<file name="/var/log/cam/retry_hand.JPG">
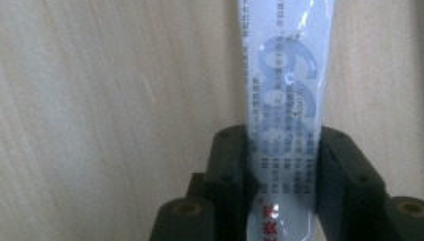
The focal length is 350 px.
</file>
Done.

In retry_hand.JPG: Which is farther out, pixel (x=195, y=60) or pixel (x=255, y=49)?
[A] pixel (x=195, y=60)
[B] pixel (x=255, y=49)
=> A
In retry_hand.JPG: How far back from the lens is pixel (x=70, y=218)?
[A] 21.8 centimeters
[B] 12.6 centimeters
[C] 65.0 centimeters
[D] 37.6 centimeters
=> B
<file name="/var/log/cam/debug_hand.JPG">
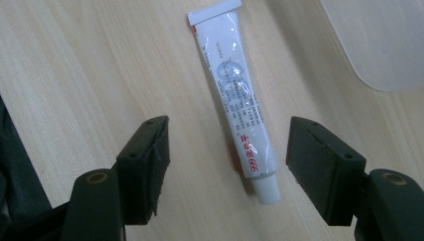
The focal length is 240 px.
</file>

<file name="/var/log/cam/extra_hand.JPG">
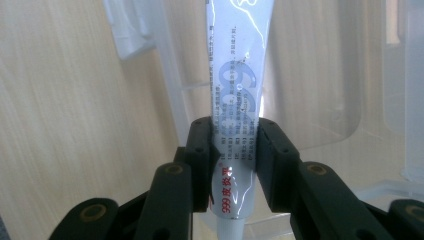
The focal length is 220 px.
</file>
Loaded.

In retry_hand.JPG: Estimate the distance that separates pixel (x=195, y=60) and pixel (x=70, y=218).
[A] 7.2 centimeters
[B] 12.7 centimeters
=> A
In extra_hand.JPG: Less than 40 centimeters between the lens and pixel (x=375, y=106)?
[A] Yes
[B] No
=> A
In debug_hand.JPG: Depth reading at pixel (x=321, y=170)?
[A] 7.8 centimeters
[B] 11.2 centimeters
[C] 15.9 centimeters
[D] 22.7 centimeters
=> A
